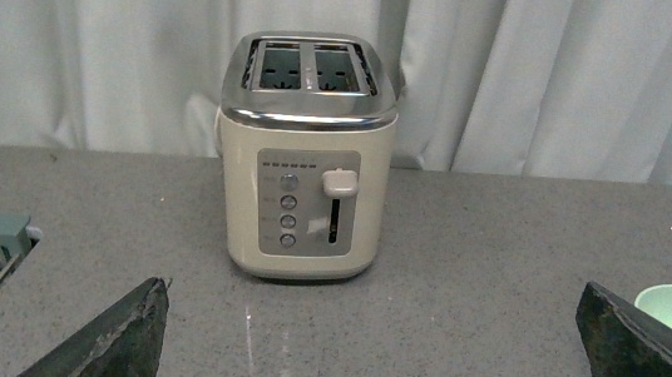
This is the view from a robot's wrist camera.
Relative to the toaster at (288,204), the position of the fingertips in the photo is lower.
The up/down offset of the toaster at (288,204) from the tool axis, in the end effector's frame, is 15.1 cm down.
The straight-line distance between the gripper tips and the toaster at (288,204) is 32.9 cm.
